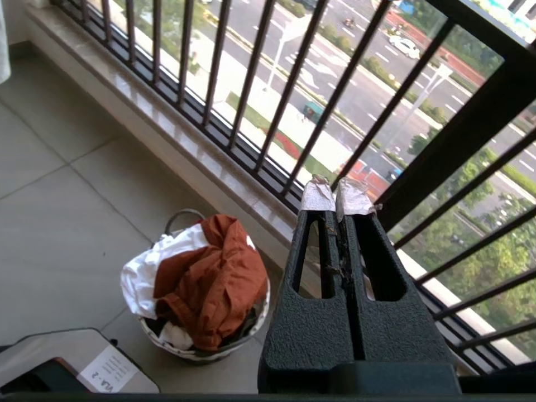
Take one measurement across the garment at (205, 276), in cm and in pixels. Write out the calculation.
Actual size ≈ 20.8 cm
Endpoints: (182, 253), (246, 317)
Size in the image = √((246 - 182)² + (317 - 253)²) = 91 px
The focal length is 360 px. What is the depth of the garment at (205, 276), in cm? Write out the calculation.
Depth = focal length · actual size / size in the image = 360 · 20.8 / 91 = 82.3 cm
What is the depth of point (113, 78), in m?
1.224
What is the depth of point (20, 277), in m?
1.060
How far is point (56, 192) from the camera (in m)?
1.193
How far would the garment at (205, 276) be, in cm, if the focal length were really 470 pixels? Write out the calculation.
Depth = focal length · actual size / size in the image = 470 · 20.8 / 91 = 107.4 cm
